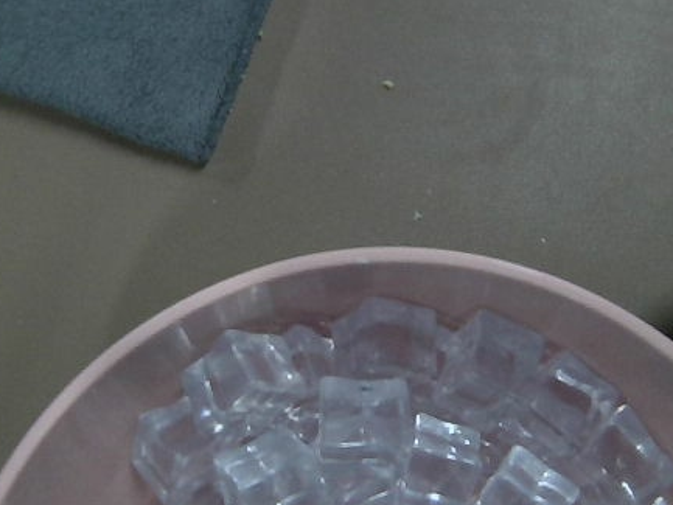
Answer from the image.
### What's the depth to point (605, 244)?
roughly 257 mm

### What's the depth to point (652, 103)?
roughly 263 mm

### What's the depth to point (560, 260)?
roughly 257 mm

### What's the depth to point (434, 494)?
roughly 198 mm

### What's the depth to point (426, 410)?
roughly 198 mm

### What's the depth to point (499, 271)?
roughly 170 mm

